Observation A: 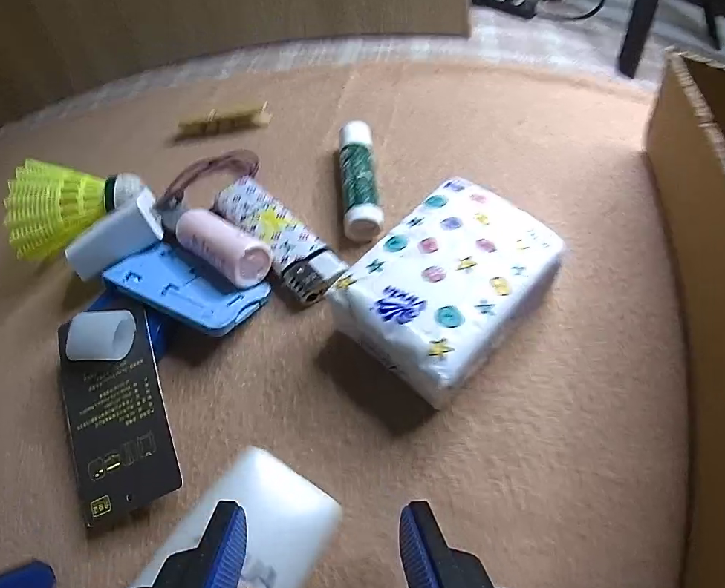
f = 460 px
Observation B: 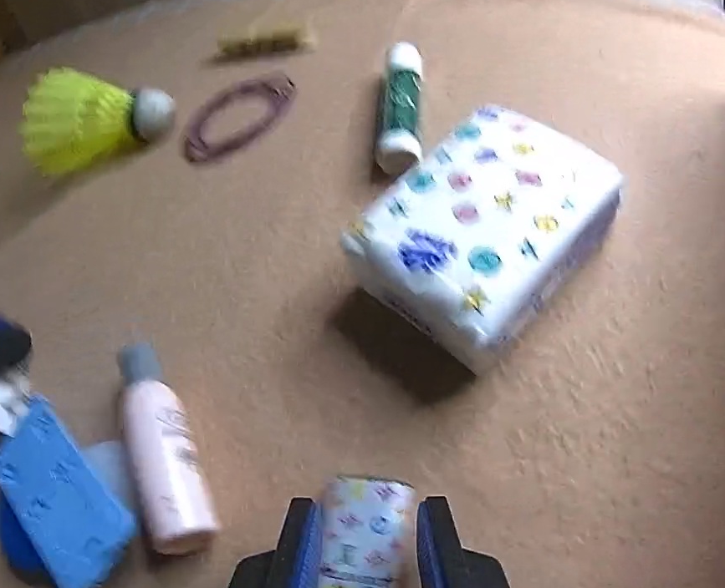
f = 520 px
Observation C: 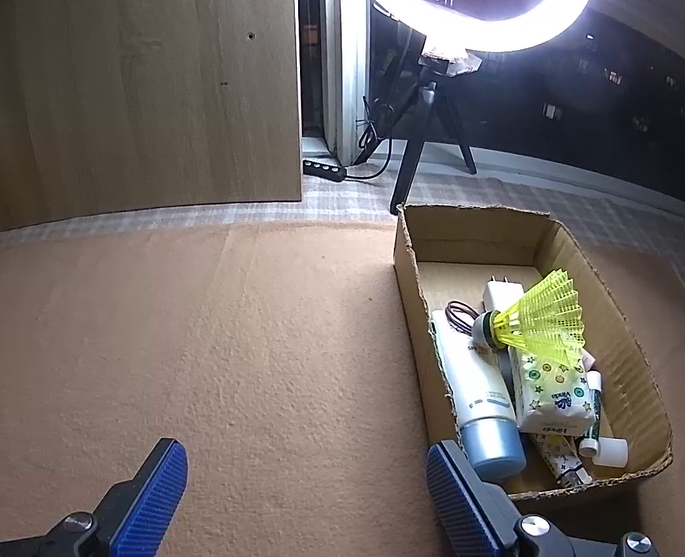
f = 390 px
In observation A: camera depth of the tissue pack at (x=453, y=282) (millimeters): 148
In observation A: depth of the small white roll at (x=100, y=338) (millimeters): 165
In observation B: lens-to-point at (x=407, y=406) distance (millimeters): 147
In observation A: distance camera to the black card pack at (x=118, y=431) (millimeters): 153
